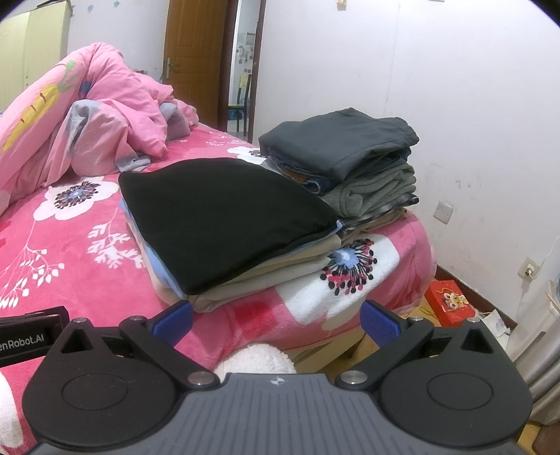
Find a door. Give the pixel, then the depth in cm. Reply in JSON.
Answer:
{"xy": [195, 59], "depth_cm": 194.1}

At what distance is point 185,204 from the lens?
0.303 meters

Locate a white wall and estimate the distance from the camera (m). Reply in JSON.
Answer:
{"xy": [419, 87], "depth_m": 0.929}

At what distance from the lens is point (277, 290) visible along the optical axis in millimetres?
315

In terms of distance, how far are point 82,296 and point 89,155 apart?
1.560 ft

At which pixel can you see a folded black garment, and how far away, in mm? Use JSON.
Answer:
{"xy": [220, 214], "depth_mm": 293}

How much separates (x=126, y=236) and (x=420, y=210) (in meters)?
1.226

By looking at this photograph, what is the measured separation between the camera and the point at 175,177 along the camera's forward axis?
0.369 m

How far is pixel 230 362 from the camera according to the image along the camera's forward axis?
9.83 inches

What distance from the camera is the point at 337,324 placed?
36.7cm

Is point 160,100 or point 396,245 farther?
point 160,100

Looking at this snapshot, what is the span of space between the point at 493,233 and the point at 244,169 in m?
1.102

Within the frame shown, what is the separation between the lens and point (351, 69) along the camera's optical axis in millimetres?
1180

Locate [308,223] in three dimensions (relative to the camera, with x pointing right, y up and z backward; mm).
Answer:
(37, 22, -318)

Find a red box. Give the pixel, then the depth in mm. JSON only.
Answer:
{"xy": [448, 300], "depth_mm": 927}

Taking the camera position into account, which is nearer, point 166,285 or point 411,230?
point 166,285

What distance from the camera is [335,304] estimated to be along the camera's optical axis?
349 millimetres

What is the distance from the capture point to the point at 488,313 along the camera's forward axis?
0.892 metres

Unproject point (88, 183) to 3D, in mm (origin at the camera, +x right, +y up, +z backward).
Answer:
(-495, 151, -547)

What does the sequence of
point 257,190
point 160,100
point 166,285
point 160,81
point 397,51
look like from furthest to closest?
1. point 160,81
2. point 397,51
3. point 160,100
4. point 257,190
5. point 166,285

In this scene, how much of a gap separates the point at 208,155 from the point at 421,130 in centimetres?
95.1
